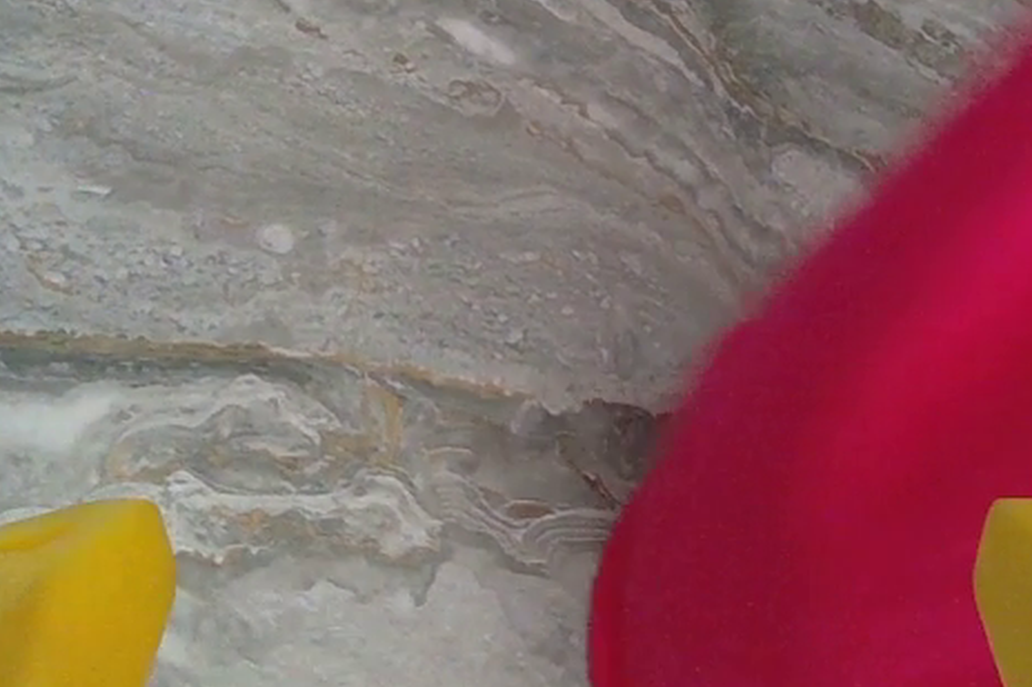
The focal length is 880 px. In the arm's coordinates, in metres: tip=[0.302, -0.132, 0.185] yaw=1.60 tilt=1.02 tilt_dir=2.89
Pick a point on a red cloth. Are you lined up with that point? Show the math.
Red cloth: at (1030, 321)
Going straight down, the gripper lands at: (314, 644)
Error right in the image ≈ 0.105 m
Error up in the image ≈ 0.051 m
Image right, in the arm's axes = (cos(yaw), sin(yaw)) = (cos(1.60), sin(1.60)) = (-0.029, 1.000)
Image up, in the arm's axes = (-sin(yaw), cos(yaw)) = (-1.000, -0.029)
Move = error right * image right + error up * image up = 0.105 * (-0.029, 1.000) + 0.051 * (-1.000, -0.029) = (-0.054, 0.104) m
New position = tip + move = (0.302, -0.132) + (-0.054, 0.104) = (0.248, -0.028) m
Length of the move = sqrt((-0.054)^2 + 0.104^2) = 0.117 m
Lined up (within 0.02 m)? 0.117 >= 0.02, so no
